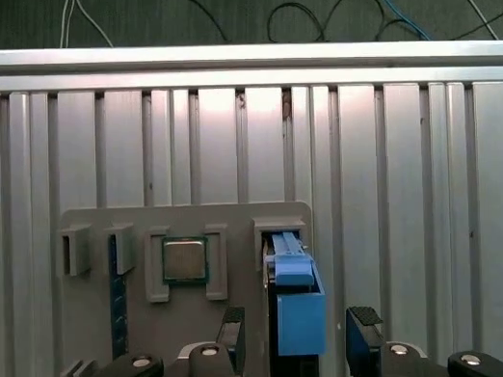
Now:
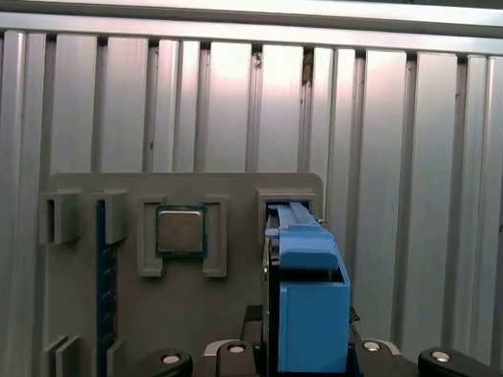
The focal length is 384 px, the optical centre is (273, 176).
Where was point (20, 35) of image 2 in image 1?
[24, 95]
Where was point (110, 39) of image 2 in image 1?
[106, 93]
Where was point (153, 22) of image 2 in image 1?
[144, 74]
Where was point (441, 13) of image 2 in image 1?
[402, 48]
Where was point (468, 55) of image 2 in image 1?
[428, 83]
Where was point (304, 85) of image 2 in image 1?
[285, 121]
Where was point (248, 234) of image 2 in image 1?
[245, 260]
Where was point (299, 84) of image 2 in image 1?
[280, 120]
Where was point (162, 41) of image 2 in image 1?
[154, 92]
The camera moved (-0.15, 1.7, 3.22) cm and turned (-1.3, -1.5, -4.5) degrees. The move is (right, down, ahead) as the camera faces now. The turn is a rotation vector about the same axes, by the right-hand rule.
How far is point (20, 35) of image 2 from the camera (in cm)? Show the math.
Match in image 1: (24, 95)
Lens distortion: small
Corrected for the turn = (24, 95) rotated by (1.3, 1.5, 4.5) degrees = (44, 69)
Shift in y = 69 - 35 = 34 px
Pixels from centre = 69 - 176 = -107 px
Depth = (focal length * move down - pixels from centre * move ahead) / shift = (384 * 1.7 - (-107) * 3.22) / 34 = (652.8 - (-344.54)) / 34 = 997.34 / 34 = 29.3 cm
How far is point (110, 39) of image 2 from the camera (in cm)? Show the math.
Match in image 1: (106, 93)
Lens distortion: small
Corrected for the turn = (106, 93) rotated by (1.3, 1.5, 4.5) degrees = (124, 72)
Shift in y = 72 - 39 = 33 px
Pixels from centre = 72 - 176 = -104 px
Depth = (focal length * move down - pixels from centre * move ahead) / shift = (384 * 1.7 - (-104) * 3.22) / 33 = (652.8 - (-334.88)) / 33 = 987.68 / 33 = 29.9 cm
